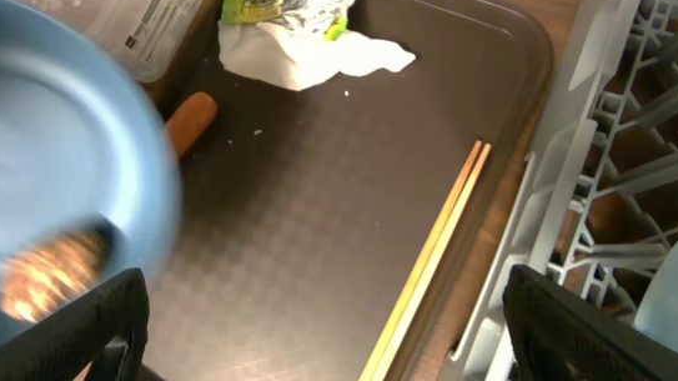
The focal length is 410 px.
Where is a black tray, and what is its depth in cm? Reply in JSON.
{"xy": [316, 192], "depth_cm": 33.4}
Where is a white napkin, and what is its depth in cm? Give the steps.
Position in the image: (294, 63)
Edge pixels: (220, 50), (402, 68)
Size in the image = sqrt((402 - 220)^2 + (68 - 50)^2) = 183 px
Actual size ≈ 17.0 cm
Distance from the camera = focal length * actual size / size in the image = 410 * 17.0 / 183 = 38.1 cm
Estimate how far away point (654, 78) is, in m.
0.300
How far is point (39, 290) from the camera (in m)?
0.244
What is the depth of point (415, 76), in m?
0.343
